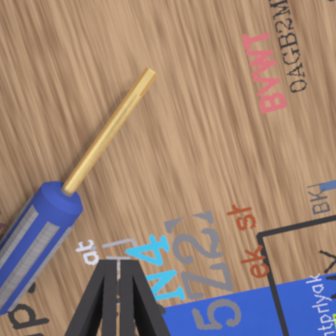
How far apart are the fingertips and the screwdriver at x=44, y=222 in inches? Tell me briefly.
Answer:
2.7 inches away.
